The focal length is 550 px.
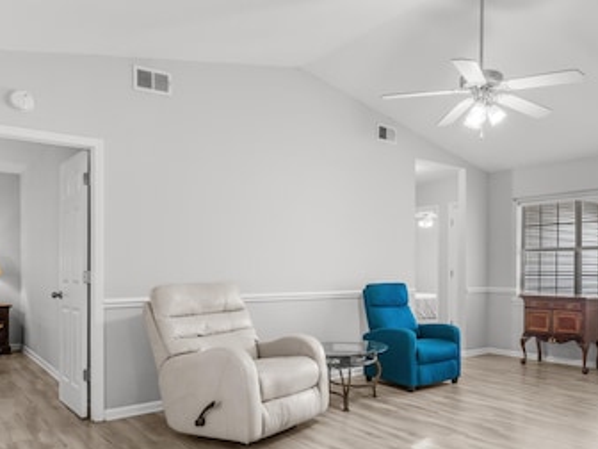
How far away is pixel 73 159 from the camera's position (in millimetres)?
4530

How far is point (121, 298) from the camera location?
4249 mm

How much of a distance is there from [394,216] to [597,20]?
2.70m

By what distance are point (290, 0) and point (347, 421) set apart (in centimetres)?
284

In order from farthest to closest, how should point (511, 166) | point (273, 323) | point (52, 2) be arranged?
1. point (511, 166)
2. point (273, 323)
3. point (52, 2)

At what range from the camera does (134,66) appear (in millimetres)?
4416

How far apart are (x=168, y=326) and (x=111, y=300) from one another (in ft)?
2.05

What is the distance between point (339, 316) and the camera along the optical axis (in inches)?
206

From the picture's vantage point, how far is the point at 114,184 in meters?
4.29

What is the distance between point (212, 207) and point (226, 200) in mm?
142

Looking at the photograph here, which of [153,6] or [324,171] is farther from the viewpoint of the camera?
[324,171]

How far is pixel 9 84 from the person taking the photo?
13.1 feet

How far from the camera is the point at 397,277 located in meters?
5.67

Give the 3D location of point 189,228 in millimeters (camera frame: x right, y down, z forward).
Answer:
(-838, 53, 4540)

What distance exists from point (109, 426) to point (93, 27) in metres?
2.61

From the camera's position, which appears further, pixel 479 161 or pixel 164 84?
pixel 479 161

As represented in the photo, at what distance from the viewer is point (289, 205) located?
503 cm

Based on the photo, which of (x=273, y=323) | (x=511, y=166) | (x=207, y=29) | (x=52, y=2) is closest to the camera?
(x=52, y=2)

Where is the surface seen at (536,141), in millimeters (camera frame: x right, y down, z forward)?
(2523, -878, 5590)

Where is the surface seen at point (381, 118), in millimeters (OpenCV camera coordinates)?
(879, -1080, 5716)

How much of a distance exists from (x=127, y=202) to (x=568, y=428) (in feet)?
11.7

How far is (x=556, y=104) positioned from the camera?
4708 millimetres

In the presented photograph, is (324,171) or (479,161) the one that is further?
(479,161)
